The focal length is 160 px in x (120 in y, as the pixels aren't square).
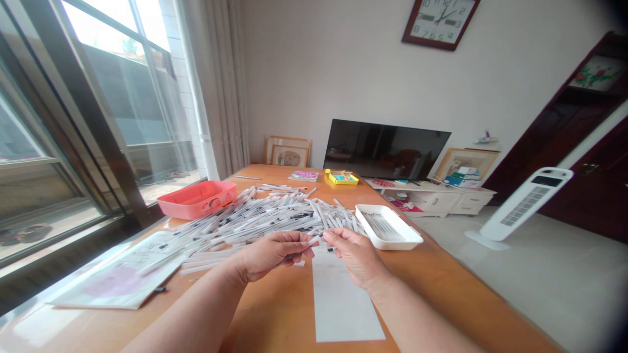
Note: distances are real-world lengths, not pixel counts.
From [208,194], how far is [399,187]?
6.195ft

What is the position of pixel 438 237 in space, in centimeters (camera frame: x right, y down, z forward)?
(138.8, 85.1, 176.7)

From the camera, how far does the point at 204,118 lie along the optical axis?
37.39 inches

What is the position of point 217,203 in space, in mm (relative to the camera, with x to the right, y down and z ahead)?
(-325, 100, 517)

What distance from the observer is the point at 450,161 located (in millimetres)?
2241

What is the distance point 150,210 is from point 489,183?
3.80 meters

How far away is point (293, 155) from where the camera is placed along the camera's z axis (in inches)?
71.31

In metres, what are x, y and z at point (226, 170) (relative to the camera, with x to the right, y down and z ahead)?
(-0.681, -0.109, 1.203)

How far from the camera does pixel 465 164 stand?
2346 mm

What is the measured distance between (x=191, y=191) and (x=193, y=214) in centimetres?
17.1

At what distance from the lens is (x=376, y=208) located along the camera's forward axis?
0.57m

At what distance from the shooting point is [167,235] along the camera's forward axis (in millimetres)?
397

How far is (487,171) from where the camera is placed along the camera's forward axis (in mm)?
2308

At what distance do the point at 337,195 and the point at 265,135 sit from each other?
1399 millimetres

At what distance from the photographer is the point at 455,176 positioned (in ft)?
7.05

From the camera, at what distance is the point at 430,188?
192.7cm
